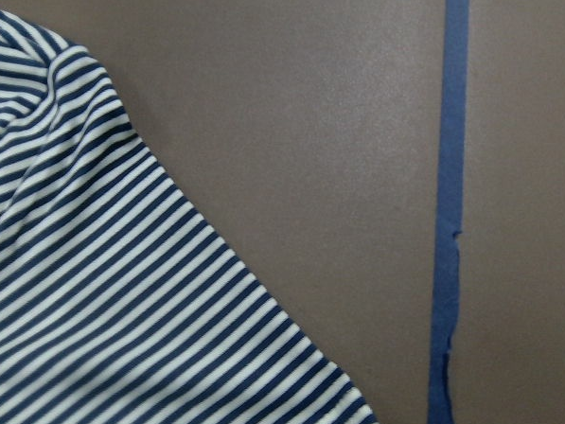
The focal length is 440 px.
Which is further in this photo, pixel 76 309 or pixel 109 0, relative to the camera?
pixel 109 0

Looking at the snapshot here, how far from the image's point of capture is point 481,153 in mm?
179

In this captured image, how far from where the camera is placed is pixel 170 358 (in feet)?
0.53

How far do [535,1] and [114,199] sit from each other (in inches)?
7.84

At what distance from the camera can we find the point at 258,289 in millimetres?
167

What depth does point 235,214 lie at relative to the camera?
17.4cm

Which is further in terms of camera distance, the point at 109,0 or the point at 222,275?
the point at 109,0

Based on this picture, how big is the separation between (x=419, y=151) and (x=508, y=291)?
6.4cm

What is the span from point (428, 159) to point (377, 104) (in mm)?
31

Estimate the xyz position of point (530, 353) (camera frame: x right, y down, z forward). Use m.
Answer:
(0.092, 0.052, 0.164)

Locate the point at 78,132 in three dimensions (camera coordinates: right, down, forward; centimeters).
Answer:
(-8.2, -3.2, 17.4)

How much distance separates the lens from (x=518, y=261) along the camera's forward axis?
17.0 cm

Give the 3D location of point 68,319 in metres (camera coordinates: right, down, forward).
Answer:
(-0.081, 0.041, 0.165)

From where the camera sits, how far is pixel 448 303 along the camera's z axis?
16.7cm

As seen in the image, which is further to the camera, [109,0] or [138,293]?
[109,0]

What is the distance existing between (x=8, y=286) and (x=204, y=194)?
0.270ft

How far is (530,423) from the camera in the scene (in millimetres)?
159

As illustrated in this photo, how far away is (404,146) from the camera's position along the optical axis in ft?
0.59

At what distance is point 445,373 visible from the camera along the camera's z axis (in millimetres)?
162

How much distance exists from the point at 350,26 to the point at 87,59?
0.11m

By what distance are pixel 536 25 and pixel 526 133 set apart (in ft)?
0.17
